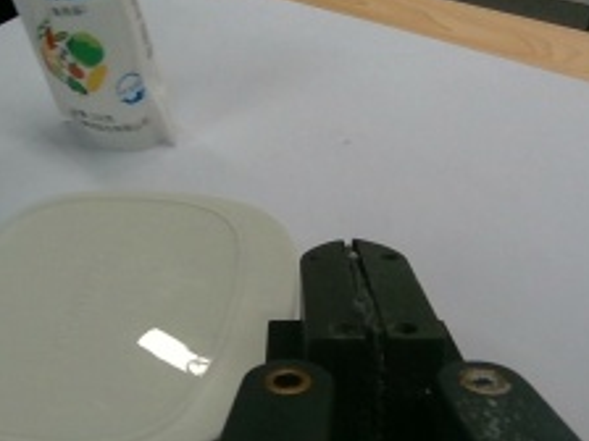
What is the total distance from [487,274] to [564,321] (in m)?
0.039

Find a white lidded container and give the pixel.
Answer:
[98,321]

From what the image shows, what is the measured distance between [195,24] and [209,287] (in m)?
0.374

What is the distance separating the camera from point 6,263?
0.155 meters

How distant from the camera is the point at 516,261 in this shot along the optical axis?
10.68 inches

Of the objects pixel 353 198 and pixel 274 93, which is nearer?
pixel 353 198

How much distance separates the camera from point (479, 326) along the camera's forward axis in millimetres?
248

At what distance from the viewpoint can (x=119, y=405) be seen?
0.121 m

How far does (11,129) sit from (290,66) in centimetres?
19.7

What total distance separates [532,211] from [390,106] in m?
0.118

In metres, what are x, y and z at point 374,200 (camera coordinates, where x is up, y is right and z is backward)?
(0.010, 0.043, -0.310)

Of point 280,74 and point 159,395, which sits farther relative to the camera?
point 280,74

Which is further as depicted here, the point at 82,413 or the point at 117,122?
the point at 117,122

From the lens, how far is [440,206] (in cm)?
30.2

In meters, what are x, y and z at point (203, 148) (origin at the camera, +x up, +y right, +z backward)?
(0.044, -0.056, -0.357)

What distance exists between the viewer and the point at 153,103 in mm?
352

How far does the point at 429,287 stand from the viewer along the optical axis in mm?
266

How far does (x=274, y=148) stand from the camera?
1.147 feet
